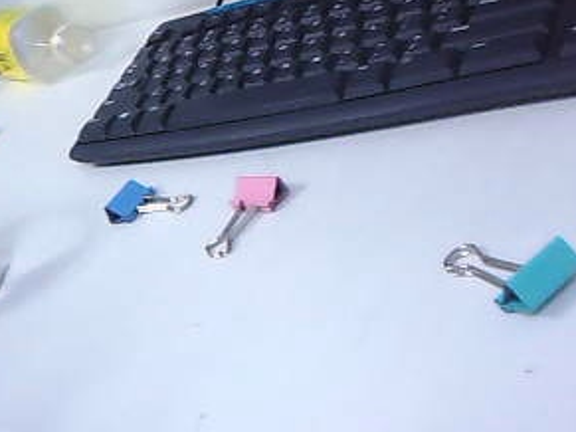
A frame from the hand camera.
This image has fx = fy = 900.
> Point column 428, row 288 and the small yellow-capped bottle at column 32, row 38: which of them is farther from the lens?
The more distant is the small yellow-capped bottle at column 32, row 38.
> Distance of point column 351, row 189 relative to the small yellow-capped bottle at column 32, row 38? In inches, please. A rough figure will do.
Just about 16 in.
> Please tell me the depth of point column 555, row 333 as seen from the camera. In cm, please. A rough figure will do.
29 cm, roughly.
